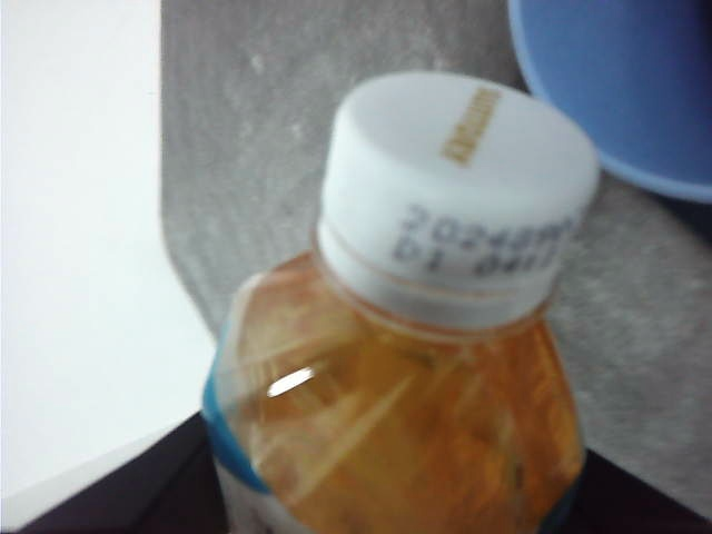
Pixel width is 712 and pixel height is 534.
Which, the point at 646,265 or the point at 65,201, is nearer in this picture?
the point at 646,265

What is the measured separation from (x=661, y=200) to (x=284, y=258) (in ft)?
1.119

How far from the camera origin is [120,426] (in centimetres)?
79.0

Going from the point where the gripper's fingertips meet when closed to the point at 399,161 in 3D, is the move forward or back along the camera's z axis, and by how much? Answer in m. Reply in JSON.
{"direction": "forward", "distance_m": 0.052}

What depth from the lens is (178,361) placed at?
823 millimetres

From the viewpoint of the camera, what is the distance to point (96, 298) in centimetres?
78.6

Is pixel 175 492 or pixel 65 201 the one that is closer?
pixel 175 492

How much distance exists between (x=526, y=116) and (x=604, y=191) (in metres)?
0.067

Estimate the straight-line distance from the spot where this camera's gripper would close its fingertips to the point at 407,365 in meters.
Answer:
0.037

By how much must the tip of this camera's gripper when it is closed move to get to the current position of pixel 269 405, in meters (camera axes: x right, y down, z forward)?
(-0.026, 0.007, 0.012)

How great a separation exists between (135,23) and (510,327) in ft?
1.686

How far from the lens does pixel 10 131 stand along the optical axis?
0.532 metres

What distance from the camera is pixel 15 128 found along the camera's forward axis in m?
0.531

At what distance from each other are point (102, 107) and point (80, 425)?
0.482m

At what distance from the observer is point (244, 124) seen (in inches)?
18.44

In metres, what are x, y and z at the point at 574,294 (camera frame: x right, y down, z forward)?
(0.099, 0.012, 0.238)

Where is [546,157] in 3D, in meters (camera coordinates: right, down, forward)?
(0.060, -0.036, 0.165)

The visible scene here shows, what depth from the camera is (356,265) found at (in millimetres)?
216

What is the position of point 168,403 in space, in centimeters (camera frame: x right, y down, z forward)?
(-31.4, 21.8, 81.5)

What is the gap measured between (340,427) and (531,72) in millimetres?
81

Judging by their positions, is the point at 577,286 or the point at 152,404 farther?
the point at 152,404

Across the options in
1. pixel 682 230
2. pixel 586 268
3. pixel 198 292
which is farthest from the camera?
pixel 198 292

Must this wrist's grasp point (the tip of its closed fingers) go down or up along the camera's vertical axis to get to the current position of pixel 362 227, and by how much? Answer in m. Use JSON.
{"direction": "up", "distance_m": 0.044}

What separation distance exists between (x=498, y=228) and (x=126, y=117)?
55.8 centimetres

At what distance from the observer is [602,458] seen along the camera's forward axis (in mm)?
81

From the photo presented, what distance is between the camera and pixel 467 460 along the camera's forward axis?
8.5 cm

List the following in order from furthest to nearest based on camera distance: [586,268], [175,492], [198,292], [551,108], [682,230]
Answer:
[198,292] > [586,268] > [682,230] > [551,108] > [175,492]
